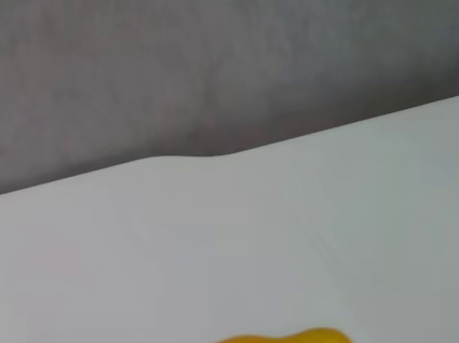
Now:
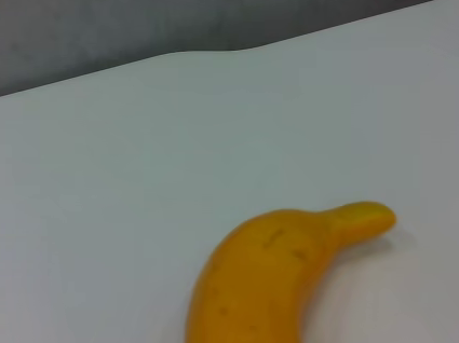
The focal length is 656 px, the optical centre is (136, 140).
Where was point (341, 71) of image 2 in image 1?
[310, 183]
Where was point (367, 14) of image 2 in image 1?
[339, 122]
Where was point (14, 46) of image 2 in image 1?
[0, 150]
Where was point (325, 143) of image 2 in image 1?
[292, 259]
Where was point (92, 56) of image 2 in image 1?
[75, 159]
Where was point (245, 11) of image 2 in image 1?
[222, 118]
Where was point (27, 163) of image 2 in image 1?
[5, 270]
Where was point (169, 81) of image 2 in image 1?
[147, 187]
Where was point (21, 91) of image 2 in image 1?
[5, 192]
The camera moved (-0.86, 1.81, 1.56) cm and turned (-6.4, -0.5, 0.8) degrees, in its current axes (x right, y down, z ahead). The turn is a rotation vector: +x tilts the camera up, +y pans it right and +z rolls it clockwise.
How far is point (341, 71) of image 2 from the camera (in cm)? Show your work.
Same point in image 1: (310, 183)
Lens distortion: small
With the camera's turn undone = (310, 183) rotated by (6.4, 0.5, -0.8) degrees = (316, 107)
Shift in y = 107 − 71 = 36 px
Pixels from centre = 107 − 140 = -33 px
Depth = (focal length × move down − pixels from centre × move ahead) ÷ shift = (656 × 1.81 − (-33) × 1.56) ÷ 36 = (1187.36 − (-51.48)) ÷ 36 = 1238.84 ÷ 36 = 34.4 cm
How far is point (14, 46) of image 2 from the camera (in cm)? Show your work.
Same point in image 1: (0, 150)
Lens distortion: small
With the camera's turn undone = (0, 150) rotated by (6.4, 0.5, -0.8) degrees = (5, 78)
Shift in y = 78 − 46 = 32 px
Pixels from centre = 78 − 140 = -62 px
Depth = (focal length × move down − pixels from centre × move ahead) ÷ shift = (656 × 1.81 − (-62) × 1.56) ÷ 32 = (1187.36 − (-96.72)) ÷ 32 = 1284.08 ÷ 32 = 40.1 cm
